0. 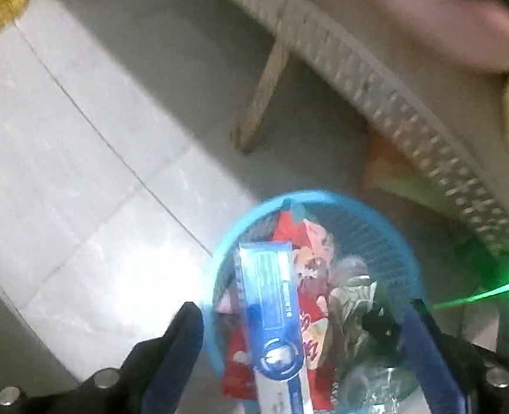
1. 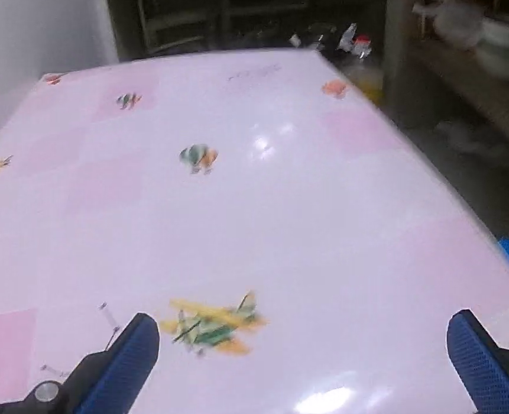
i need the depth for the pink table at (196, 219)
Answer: 305 mm
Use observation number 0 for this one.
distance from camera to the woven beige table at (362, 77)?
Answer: 276 mm
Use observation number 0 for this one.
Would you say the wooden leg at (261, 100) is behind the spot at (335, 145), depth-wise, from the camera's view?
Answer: no
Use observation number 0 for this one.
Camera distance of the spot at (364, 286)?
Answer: 405 mm
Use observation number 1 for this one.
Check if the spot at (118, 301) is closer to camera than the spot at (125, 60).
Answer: yes
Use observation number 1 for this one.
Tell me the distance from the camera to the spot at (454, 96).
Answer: 1168 mm
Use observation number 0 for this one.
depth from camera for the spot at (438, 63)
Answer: 279 mm
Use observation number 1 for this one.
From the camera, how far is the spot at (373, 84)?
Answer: 1154 mm
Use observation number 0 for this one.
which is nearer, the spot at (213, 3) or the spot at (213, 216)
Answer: the spot at (213, 216)
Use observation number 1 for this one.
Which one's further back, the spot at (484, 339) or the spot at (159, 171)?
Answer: the spot at (159, 171)
